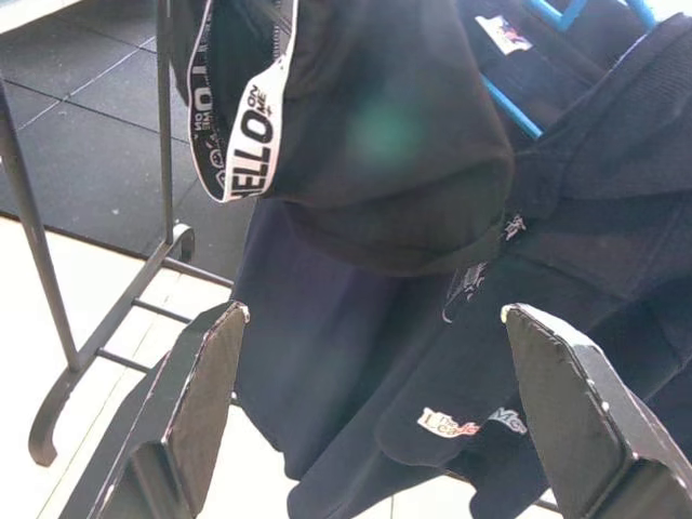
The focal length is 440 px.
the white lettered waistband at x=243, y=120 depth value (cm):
22
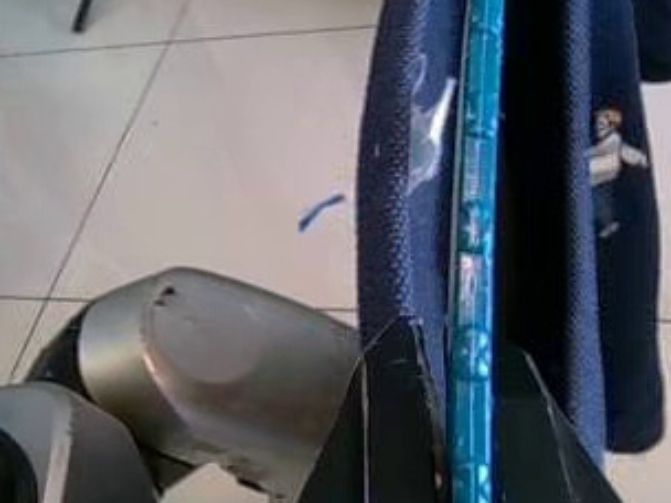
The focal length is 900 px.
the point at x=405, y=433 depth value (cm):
8
